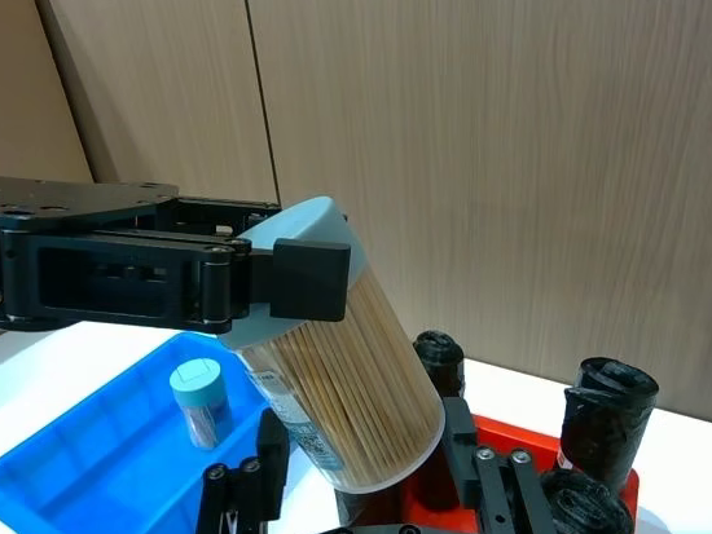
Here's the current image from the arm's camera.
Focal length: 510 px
camera to the point at 73,277 distance pls
Answer:
Around 11.4 cm.
camera to the point at 470,254 distance pls
Answer:
Around 56.1 cm.
camera to the point at 316,57 distance pls
Answer:
Around 55.3 cm.
camera to the point at 338,89 distance pls
Answer:
Around 55.6 cm.
